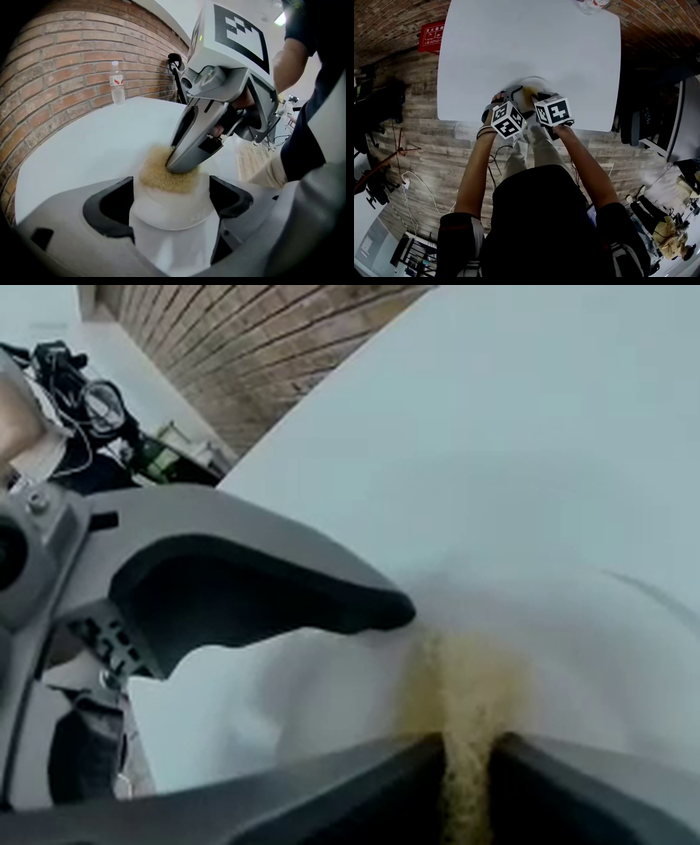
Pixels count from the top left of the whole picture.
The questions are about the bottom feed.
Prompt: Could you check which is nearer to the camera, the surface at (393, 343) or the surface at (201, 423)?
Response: The surface at (393, 343) is the nearer one.

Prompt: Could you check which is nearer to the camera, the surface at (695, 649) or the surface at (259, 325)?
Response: The surface at (695, 649) is the nearer one.

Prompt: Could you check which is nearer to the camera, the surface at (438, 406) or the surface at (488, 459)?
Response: The surface at (488, 459) is the nearer one.

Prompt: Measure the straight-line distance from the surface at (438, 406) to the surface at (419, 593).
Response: That's roughly 6.1 inches.

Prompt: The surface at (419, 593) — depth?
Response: It's roughly 6.5 inches from the lens.

